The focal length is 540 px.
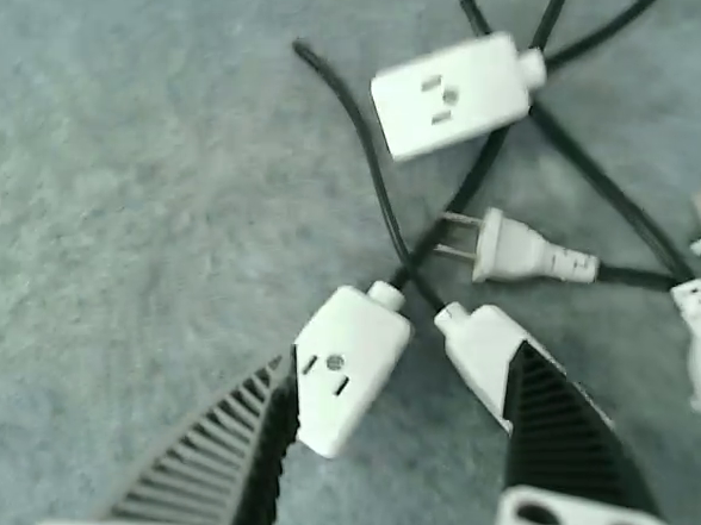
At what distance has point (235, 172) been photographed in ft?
0.700

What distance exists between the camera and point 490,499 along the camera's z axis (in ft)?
0.552

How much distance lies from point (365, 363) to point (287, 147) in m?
0.095

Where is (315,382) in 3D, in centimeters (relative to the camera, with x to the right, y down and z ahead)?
(-1.1, 3.7, 16.4)

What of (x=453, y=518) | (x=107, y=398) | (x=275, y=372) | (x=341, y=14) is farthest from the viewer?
(x=341, y=14)

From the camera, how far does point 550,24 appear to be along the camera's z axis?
20.2 centimetres

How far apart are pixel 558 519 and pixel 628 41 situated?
19.1 centimetres

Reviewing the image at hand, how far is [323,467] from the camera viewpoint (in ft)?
0.585

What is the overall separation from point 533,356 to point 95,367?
158 millimetres

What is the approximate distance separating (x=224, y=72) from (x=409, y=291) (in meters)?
0.122

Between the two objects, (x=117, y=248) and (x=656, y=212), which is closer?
(x=656, y=212)

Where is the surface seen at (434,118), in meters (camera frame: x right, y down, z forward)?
(0.029, -0.049, 0.183)

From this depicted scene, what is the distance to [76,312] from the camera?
20.6 cm

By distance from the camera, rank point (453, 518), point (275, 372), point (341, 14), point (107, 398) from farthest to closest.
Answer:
1. point (341, 14)
2. point (107, 398)
3. point (453, 518)
4. point (275, 372)

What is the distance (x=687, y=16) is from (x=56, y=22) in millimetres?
266

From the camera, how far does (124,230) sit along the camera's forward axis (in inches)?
8.40

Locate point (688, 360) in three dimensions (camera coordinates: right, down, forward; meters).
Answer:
(0.107, 0.031, 0.170)

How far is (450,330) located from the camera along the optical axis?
0.530 feet

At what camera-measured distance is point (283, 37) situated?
0.747 ft

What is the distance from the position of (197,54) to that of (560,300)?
177 mm

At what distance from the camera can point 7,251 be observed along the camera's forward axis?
21.8 centimetres

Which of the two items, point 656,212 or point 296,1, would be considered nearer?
point 656,212
